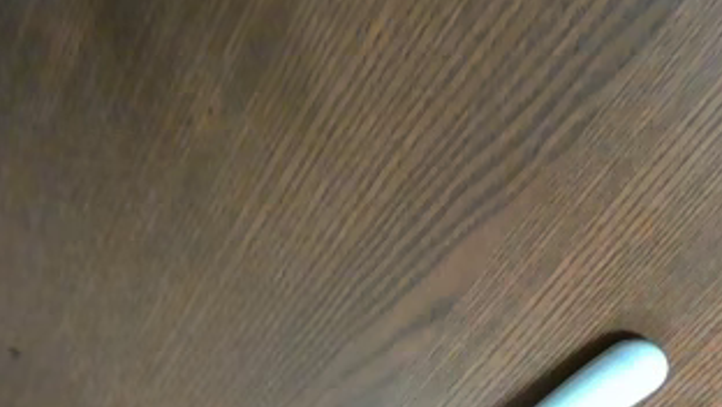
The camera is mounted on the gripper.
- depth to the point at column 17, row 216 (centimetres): 26.8
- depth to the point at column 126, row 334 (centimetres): 27.8
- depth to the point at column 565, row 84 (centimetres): 20.6
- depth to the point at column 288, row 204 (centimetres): 24.2
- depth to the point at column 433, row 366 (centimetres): 25.5
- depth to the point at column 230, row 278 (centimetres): 25.8
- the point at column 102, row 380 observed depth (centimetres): 29.0
